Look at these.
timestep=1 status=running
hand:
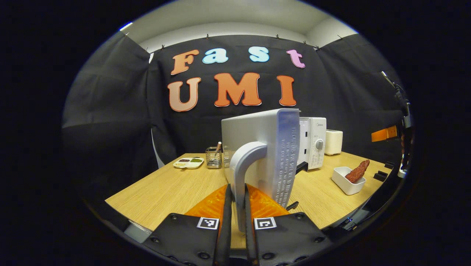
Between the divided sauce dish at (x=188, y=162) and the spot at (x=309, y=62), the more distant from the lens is the spot at (x=309, y=62).
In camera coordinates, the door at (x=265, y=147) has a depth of 11.2cm.
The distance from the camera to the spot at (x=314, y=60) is 79.2cm.
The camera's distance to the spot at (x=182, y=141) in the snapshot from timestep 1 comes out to 97.1cm.
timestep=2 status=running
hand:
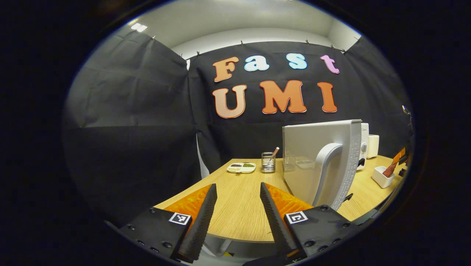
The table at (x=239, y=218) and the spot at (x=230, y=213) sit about 3.3cm from each other.
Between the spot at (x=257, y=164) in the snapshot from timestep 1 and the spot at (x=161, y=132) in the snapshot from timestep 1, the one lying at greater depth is the spot at (x=161, y=132) in the snapshot from timestep 1.
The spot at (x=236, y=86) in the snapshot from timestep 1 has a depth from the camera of 85.6cm.
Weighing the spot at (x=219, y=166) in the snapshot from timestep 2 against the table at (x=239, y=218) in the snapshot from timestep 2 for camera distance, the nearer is the table at (x=239, y=218) in the snapshot from timestep 2.
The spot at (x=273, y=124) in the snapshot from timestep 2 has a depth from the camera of 91.5cm.
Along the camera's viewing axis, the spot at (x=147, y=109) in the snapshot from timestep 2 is 59.4cm out.
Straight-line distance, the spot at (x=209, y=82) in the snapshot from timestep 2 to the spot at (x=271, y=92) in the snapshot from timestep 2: 63.4cm.
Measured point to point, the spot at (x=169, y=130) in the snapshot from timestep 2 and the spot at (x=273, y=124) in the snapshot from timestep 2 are 80.8cm apart.
